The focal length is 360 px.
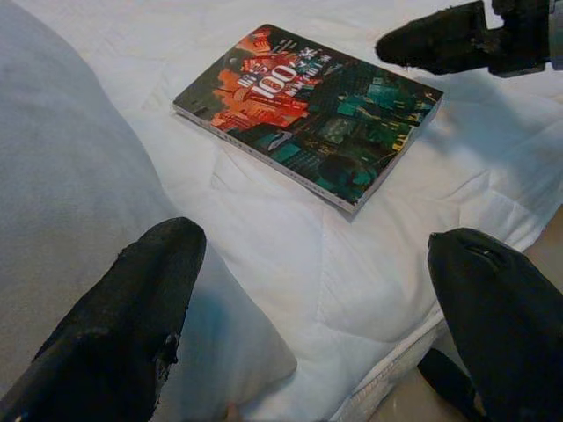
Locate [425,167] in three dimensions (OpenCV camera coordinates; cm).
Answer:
(12.1, -3.7, 30.3)

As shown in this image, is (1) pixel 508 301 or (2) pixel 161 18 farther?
(2) pixel 161 18

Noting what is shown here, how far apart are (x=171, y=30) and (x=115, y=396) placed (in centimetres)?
45.3

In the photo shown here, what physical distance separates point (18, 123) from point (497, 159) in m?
0.346

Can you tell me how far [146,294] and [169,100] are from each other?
327mm

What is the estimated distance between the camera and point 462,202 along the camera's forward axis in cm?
29.8

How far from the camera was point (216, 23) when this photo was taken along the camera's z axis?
0.428 meters

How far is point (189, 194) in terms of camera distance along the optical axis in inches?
11.53

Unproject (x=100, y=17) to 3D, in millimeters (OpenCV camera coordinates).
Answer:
(-233, -249, 455)

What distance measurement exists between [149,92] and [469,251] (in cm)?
35.9

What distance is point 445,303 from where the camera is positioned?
9.2 cm

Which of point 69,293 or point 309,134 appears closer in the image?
point 69,293

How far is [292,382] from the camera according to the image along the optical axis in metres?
0.232

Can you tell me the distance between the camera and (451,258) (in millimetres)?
90

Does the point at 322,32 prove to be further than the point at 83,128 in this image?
Yes

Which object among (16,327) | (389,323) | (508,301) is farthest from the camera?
(389,323)

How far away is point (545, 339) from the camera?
0.198 feet

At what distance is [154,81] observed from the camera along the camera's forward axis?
1.233 feet

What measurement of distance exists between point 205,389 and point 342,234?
0.153 metres

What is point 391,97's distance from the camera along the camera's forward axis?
0.329m

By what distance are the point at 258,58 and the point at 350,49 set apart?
0.101 metres

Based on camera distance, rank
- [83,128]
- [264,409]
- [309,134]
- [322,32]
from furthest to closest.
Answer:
[322,32] → [309,134] → [264,409] → [83,128]

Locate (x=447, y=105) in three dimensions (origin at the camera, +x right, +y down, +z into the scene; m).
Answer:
(0.155, -0.100, 0.336)
